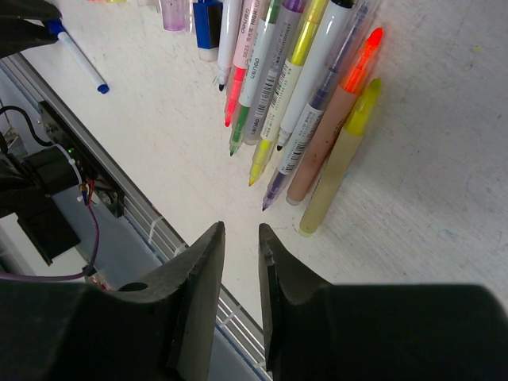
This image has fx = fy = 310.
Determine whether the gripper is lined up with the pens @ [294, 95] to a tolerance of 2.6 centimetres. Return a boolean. false
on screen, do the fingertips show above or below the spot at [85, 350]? above
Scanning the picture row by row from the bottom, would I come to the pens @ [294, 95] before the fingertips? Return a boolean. false
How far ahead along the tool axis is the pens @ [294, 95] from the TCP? around 5.7 centimetres
